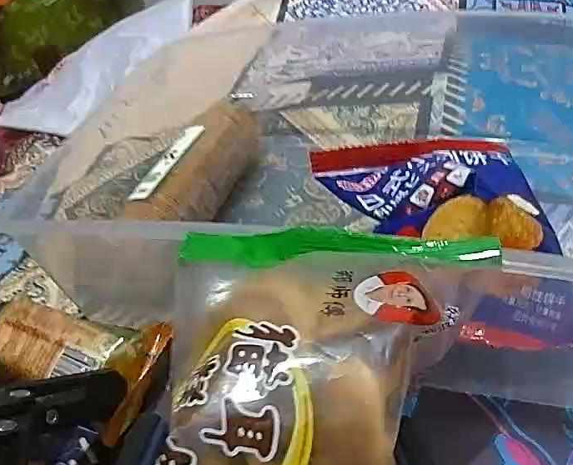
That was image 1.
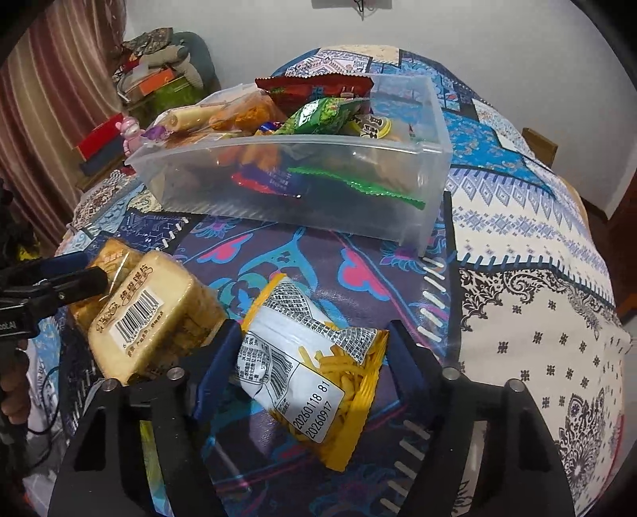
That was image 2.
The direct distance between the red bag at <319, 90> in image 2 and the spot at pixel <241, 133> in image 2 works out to 7.4cm.
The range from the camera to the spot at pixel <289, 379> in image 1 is 9.6cm.
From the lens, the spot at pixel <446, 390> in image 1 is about 16.0cm away.
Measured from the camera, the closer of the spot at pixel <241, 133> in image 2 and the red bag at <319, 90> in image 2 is the red bag at <319, 90> in image 2.
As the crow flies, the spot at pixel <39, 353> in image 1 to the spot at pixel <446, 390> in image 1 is 15.7cm.
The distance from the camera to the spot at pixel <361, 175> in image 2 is 11.6cm.
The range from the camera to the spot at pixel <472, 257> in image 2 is 13.7cm.
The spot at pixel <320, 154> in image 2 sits 11.2cm from the camera.
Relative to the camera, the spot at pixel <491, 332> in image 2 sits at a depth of 9.9cm.
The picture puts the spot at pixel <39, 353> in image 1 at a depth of 18.8cm.
